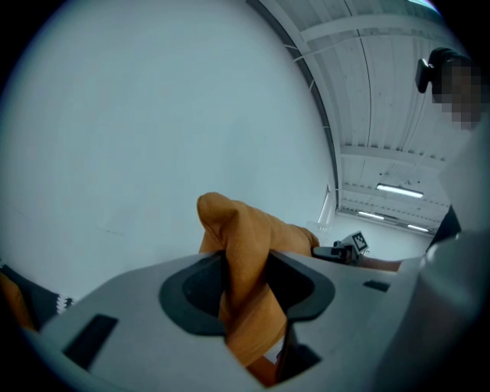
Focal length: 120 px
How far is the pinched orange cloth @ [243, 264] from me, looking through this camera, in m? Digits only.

0.08

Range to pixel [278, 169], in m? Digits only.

0.70

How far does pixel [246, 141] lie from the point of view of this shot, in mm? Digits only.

489

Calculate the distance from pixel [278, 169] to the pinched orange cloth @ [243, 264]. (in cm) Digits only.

69

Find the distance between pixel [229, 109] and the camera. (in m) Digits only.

0.40

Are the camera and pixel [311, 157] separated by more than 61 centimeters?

Yes

